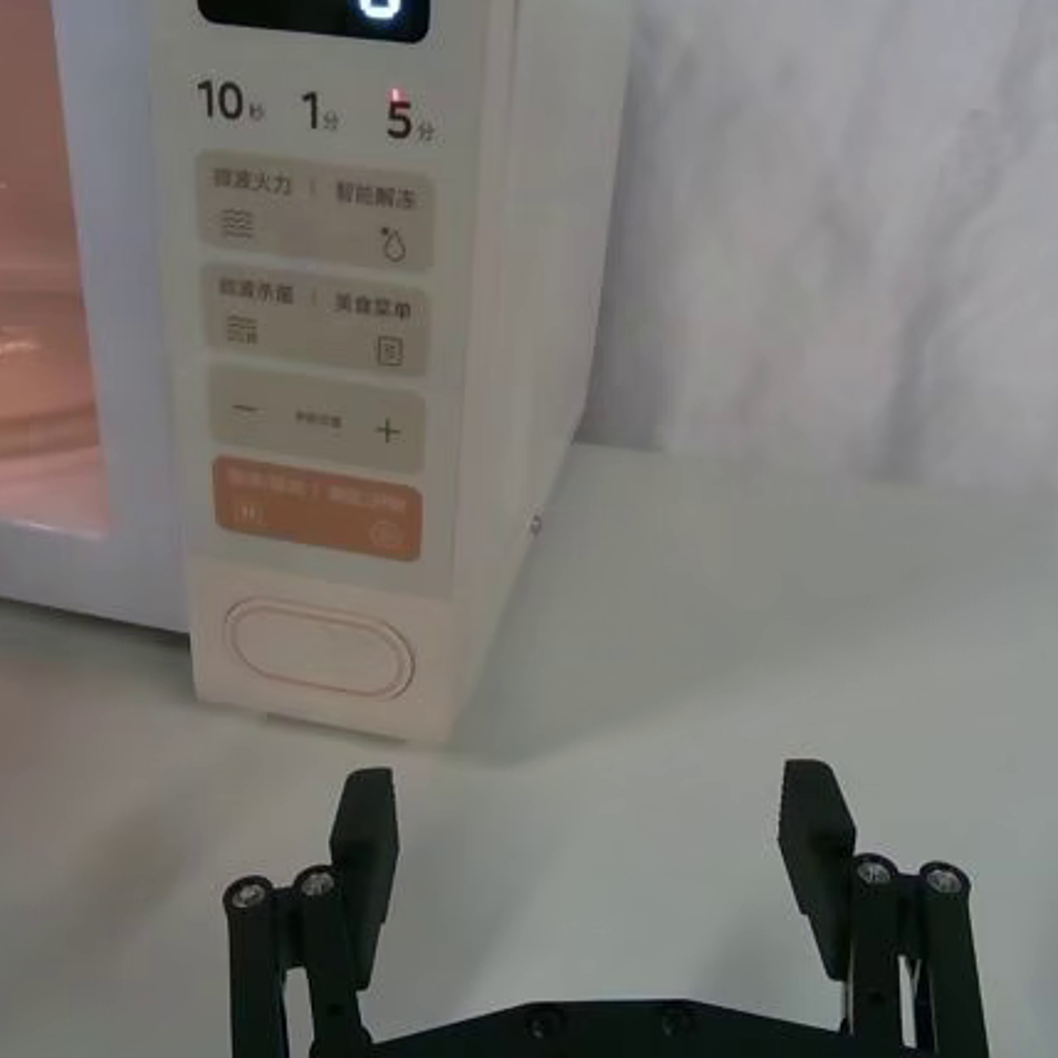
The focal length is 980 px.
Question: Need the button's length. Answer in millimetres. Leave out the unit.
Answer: 57

